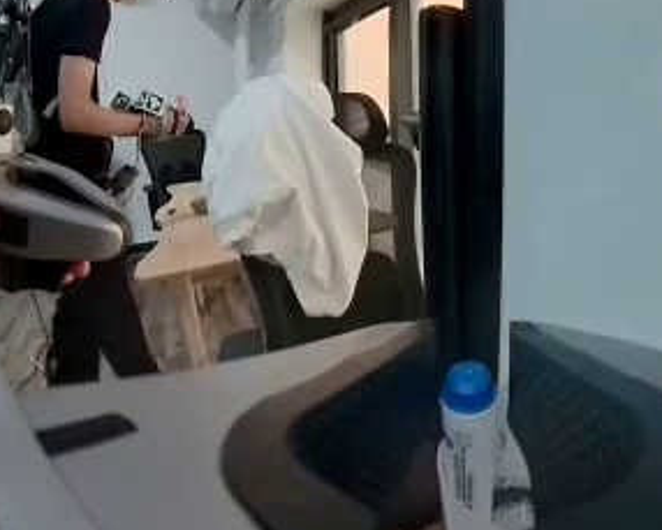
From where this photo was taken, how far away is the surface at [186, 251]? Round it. 1.13m
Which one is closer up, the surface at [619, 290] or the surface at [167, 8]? The surface at [619, 290]
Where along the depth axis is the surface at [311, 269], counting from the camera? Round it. 0.82m
